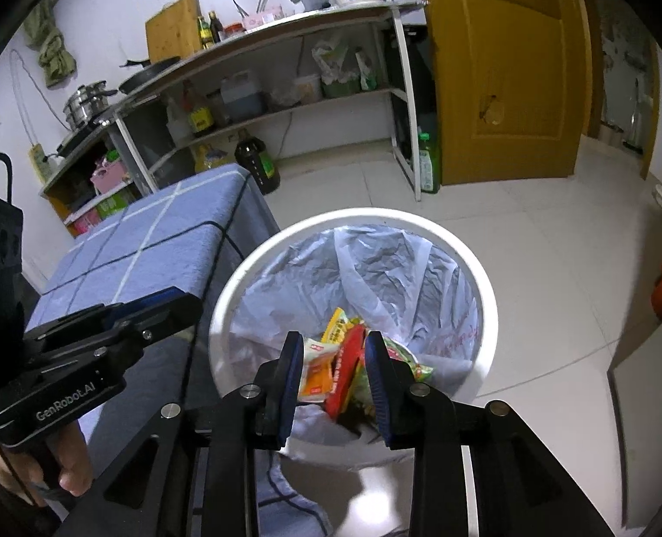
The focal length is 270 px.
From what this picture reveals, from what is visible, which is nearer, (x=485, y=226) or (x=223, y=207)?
(x=223, y=207)

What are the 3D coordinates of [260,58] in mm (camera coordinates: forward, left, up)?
(876, 312, 929)

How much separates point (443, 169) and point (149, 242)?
3.233ft

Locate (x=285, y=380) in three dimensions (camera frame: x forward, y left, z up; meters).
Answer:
(0.085, 0.016, -0.038)

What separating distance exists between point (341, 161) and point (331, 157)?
0.178 ft

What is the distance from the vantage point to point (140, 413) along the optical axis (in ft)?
0.48

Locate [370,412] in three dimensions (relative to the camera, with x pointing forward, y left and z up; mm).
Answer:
(211, -35, -128)

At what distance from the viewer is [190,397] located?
17.7 centimetres

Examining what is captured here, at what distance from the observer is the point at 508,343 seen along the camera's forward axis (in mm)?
510

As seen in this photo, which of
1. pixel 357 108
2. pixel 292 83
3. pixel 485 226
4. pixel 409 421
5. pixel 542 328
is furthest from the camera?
pixel 357 108

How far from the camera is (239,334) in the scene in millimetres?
235

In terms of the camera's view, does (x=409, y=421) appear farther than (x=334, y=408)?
No

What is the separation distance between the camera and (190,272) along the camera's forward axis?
248mm

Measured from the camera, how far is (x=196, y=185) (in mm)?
423

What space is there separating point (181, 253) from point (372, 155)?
1180 mm

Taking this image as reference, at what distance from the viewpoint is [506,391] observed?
1.432ft

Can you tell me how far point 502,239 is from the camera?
2.407 feet

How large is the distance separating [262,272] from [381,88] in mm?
979

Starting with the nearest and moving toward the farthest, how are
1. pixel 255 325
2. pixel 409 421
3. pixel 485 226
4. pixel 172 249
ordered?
pixel 409 421 → pixel 255 325 → pixel 172 249 → pixel 485 226

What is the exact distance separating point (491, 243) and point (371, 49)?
905 mm

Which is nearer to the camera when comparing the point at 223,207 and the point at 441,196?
the point at 223,207

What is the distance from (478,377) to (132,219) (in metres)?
0.59

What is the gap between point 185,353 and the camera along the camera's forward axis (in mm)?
193
